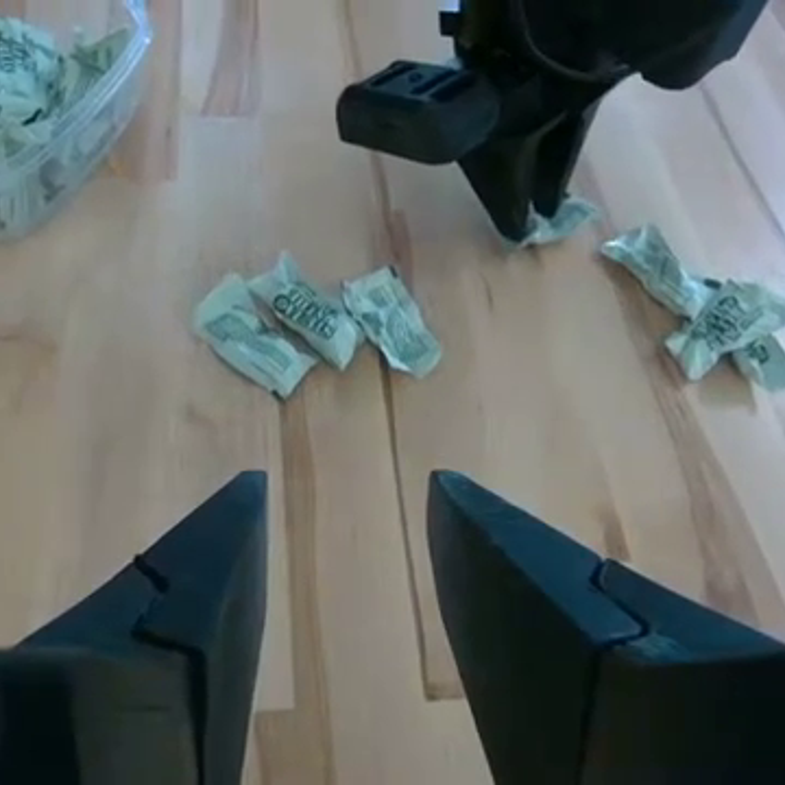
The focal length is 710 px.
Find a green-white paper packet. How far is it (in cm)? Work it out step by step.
Pixel: (304, 306)
Edge pixels: (269, 273), (355, 351)
Size in the image = √((355 − 269)² + (351 − 273)²) = 116 px
Actual size ≈ 5.2 cm
Distance from the camera = focal length × actual size ÷ size in the image = 710 × 5.2 ÷ 116 = 31.8 cm
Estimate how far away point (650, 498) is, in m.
0.281
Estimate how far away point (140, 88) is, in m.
0.372
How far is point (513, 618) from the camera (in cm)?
8.0
